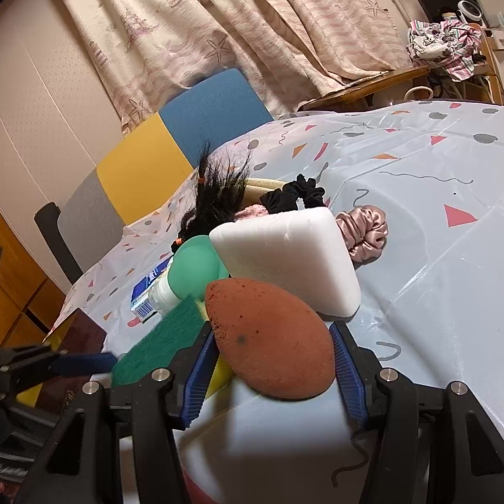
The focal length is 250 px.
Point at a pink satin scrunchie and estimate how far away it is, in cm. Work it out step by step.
Pixel: (364, 229)
Opposite edges: (356, 206), (375, 258)
Size in the image = √((375 - 356)² + (258 - 206)²) = 55 px
Physical size ≈ 3.3 cm
Distance from the camera = focal length × physical size / size in the image = 250 × 3.3 / 55 = 15.0 cm
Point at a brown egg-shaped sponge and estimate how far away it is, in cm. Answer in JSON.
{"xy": [269, 338], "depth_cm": 9.7}
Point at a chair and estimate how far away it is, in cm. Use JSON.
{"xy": [180, 140], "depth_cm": 85.2}
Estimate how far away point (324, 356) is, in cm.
9.8
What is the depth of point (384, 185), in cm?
19.6
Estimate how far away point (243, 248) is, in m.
0.144
